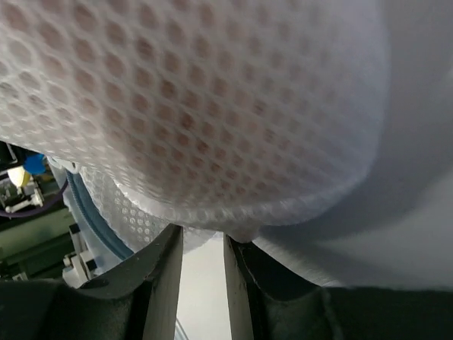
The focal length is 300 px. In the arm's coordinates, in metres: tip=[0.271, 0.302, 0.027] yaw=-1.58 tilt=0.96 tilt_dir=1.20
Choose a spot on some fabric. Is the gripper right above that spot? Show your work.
Fabric: pixel (230, 114)
Where the gripper would land: (225, 214)
Error right in the image ~ 0.040 m
Error up in the image ~ 0.074 m
Image right, in the arm's axes = (cos(yaw), sin(yaw)) = (cos(-1.58), sin(-1.58)) = (-0.009, -1.000)
Image up, in the arm's axes = (-sin(yaw), cos(yaw)) = (1.000, -0.009)
Move = error right * image right + error up * image up = 0.040 * (-0.009, -1.000) + 0.074 * (1.000, -0.009) = (0.074, -0.041) m
Target = tip + move = (0.271, 0.302) + (0.074, -0.041) = (0.345, 0.261) m
Distance to move = sqrt(0.074**2 + (-0.041)**2) = 0.085 m
Lined up (within 0.02 m)? 0.085 >= 0.02, so no
